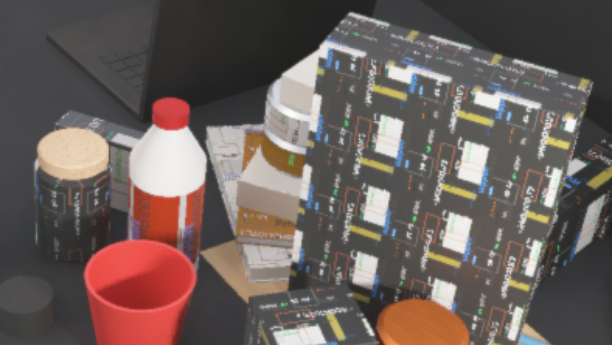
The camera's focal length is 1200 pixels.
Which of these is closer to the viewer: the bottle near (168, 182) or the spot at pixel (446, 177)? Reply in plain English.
Depth-wise, of the bottle near (168, 182) and the spot at pixel (446, 177), the nearer is the spot at pixel (446, 177).

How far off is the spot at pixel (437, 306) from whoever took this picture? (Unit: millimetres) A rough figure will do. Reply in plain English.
From the lens, the spot at pixel (437, 306) is about 884 millimeters away.

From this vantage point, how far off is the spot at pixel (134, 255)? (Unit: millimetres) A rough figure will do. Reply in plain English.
The spot at pixel (134, 255) is at a depth of 972 millimeters.

